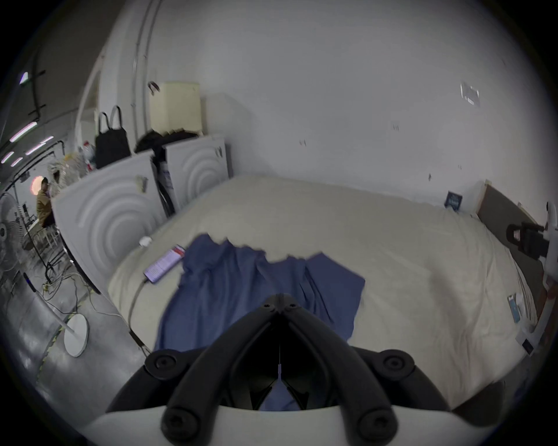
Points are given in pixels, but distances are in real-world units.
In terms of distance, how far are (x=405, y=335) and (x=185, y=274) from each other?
0.577 m

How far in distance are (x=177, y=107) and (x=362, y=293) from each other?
1.501 meters

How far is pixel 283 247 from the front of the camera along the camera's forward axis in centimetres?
50.3

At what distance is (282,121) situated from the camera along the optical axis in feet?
3.523

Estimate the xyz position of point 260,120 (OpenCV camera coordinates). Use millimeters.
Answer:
(-146, -804, 1126)

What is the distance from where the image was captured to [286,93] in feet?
3.110

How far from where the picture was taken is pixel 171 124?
0.877m

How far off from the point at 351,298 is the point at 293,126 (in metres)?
1.145

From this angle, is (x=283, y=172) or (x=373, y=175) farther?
(x=283, y=172)

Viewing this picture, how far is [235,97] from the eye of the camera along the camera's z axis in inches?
42.28

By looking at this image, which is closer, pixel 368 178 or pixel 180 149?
pixel 180 149

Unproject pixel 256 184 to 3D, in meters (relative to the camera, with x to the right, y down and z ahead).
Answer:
(-0.131, -0.229, 0.940)

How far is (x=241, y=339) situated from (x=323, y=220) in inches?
23.36

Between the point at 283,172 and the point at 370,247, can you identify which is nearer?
the point at 370,247

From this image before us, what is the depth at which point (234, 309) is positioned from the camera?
332 mm

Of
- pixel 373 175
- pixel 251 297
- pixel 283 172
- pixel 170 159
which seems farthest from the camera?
pixel 283 172

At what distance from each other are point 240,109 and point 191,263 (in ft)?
4.140

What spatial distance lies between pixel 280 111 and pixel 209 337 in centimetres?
132.1

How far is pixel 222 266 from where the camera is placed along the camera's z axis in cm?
43.0

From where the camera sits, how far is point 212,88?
1.073m

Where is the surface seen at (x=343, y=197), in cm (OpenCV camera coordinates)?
(33.5, -13.9, 80.8)

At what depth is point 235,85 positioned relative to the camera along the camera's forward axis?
100.7 centimetres

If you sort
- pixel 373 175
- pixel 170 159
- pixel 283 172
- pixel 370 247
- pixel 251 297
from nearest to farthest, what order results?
pixel 251 297 < pixel 370 247 < pixel 170 159 < pixel 373 175 < pixel 283 172
